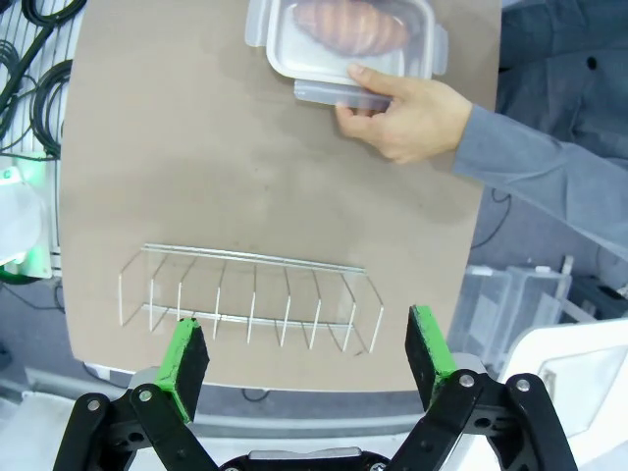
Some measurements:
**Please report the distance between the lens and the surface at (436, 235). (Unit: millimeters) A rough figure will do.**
472 millimetres

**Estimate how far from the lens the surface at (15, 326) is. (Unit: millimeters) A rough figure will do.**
1409 millimetres

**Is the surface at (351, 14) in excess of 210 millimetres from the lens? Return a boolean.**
True

